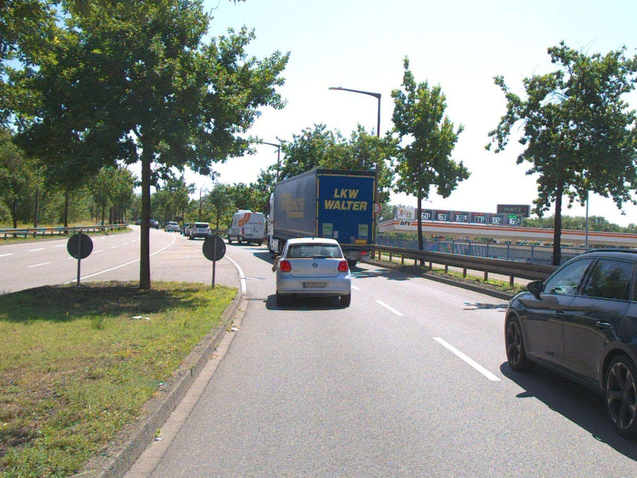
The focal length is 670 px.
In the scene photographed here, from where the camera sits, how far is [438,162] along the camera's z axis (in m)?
28.0

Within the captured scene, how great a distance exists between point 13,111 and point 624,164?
1386 cm

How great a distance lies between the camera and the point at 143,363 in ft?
23.4

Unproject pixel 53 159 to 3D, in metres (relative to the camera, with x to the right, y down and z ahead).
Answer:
(-6.16, -1.76, 15.95)

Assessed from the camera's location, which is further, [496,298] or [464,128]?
[464,128]

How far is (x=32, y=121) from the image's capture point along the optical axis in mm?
7040

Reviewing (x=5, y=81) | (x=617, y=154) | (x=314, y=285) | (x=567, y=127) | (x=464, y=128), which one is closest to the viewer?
(x=5, y=81)

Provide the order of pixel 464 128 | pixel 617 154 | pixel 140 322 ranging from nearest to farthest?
pixel 140 322
pixel 617 154
pixel 464 128

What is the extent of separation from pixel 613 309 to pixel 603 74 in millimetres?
12991

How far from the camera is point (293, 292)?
14.2 m

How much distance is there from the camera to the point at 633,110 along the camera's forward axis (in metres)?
16.1

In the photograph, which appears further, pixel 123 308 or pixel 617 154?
pixel 617 154

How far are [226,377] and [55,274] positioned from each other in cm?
1783

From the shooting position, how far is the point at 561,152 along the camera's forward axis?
53.1ft

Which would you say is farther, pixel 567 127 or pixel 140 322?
pixel 567 127

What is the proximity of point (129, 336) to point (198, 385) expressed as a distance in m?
2.65

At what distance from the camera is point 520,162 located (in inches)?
671

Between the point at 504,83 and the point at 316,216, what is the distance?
12.0 m

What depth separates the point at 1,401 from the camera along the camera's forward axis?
18.8 ft

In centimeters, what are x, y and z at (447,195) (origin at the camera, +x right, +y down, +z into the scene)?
(536, -173, 2773)

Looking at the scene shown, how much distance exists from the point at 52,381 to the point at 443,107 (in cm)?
2384

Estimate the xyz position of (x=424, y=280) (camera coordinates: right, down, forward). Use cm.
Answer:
(361, 135, 2281)

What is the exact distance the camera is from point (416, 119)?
28431 millimetres
